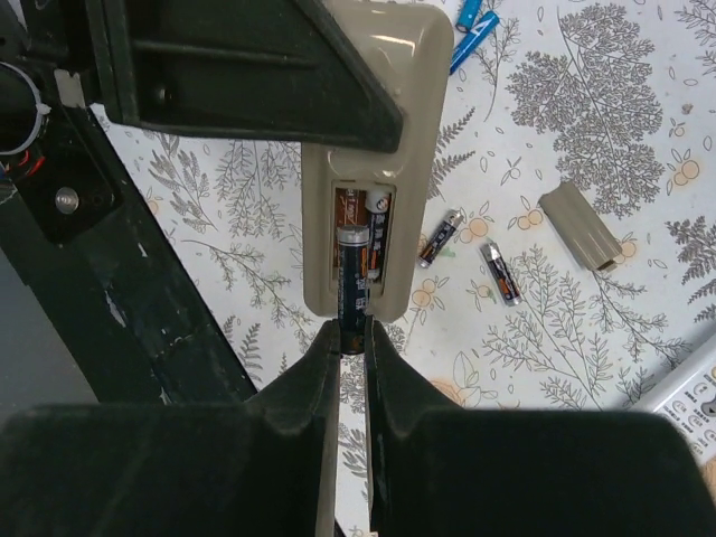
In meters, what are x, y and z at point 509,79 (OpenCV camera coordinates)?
(0.097, -0.124, 0.280)

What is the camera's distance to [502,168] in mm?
286

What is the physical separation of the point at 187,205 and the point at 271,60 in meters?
0.222

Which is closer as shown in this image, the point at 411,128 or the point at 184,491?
the point at 184,491

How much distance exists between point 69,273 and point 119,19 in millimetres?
295

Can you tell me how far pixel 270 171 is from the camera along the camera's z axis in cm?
31.0

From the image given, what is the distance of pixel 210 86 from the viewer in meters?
0.131

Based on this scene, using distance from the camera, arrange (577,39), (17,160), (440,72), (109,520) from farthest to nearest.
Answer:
(17,160) > (577,39) > (440,72) > (109,520)

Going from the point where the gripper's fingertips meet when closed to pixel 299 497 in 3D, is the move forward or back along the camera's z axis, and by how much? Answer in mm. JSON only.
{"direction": "back", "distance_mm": 95}

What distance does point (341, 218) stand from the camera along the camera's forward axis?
0.561 feet

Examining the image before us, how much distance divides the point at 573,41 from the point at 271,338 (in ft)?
0.920

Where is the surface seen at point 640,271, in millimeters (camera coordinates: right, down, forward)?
(180, -1, 278)

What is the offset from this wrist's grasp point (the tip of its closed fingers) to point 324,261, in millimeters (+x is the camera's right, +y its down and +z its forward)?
(-13, -24, 34)

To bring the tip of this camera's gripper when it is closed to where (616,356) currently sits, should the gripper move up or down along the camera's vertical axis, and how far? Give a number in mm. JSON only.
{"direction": "down", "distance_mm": 35}

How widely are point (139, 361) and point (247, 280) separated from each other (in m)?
0.112

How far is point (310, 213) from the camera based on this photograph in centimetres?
17.2

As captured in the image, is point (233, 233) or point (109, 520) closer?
point (109, 520)

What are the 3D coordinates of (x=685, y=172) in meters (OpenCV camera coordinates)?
(0.203, -0.062, 0.269)

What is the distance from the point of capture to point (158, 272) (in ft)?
1.091

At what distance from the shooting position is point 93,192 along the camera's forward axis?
0.329 meters

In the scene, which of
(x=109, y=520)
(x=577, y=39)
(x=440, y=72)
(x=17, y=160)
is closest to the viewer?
(x=109, y=520)

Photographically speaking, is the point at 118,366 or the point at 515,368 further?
the point at 118,366

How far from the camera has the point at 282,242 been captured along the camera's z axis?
0.313m

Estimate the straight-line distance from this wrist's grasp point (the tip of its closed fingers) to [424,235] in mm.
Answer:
161

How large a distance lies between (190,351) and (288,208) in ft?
0.437

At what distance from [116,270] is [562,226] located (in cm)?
32.3

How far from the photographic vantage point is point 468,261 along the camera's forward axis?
0.294m
